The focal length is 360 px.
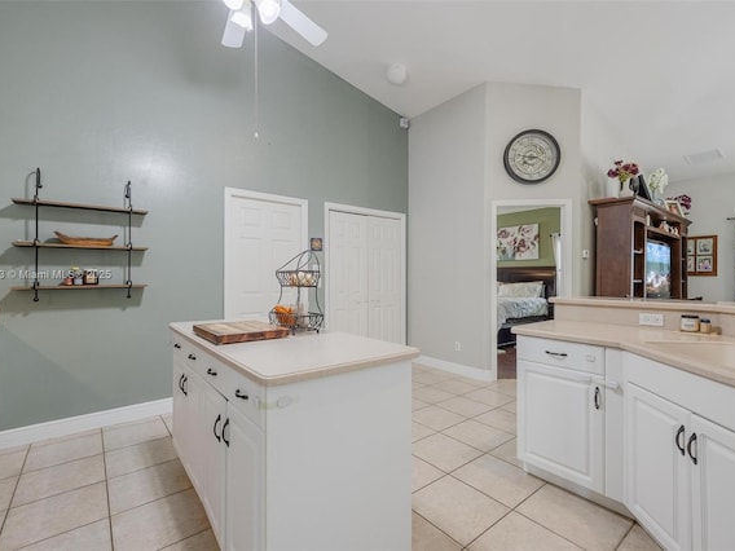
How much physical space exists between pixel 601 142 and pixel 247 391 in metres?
4.95

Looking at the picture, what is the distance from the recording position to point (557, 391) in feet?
6.45

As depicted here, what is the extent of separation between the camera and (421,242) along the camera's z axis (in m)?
4.80

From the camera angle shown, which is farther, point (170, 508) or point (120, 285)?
point (120, 285)

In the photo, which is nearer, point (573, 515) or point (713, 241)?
point (573, 515)

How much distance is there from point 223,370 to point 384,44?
363 cm

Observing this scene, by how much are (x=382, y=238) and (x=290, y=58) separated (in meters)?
2.30

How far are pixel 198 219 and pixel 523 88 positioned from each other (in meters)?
3.67

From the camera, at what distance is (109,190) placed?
2780 mm

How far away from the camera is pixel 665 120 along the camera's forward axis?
461cm

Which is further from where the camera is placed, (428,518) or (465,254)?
(465,254)

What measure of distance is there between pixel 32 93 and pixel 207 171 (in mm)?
1242

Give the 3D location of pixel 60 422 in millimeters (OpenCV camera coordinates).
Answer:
(-2294, 1095, 2606)

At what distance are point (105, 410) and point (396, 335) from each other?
325cm

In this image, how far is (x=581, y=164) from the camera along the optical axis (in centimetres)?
386

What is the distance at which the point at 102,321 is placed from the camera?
278cm

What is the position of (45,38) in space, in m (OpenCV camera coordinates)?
(-2.35, -1.73, 2.54)

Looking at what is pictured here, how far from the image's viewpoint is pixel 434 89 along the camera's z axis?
13.9ft

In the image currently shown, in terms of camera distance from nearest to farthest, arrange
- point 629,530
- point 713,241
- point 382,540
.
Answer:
point 382,540, point 629,530, point 713,241

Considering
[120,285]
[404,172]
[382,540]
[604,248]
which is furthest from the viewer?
[404,172]

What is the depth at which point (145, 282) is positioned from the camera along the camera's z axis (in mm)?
2960

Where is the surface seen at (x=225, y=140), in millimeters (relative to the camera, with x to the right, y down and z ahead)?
(-1358, -1292, 3376)

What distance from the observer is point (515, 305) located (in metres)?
5.68
